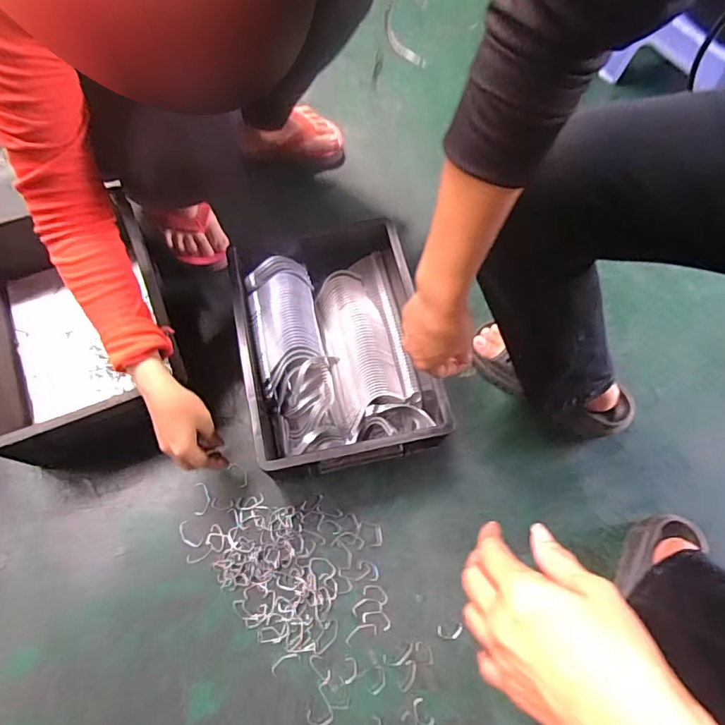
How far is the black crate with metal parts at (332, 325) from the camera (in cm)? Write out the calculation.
Endpoints: (314, 236), (358, 462)
Actual span ≈ 32.7 cm
Apparent span = √((358 - 314)² + (462 - 236)²) = 230 px
Focal length ≈ 490 px
Depth = focal length · actual span / apparent span = 490 · 32.7 / 230 = 69.7 cm
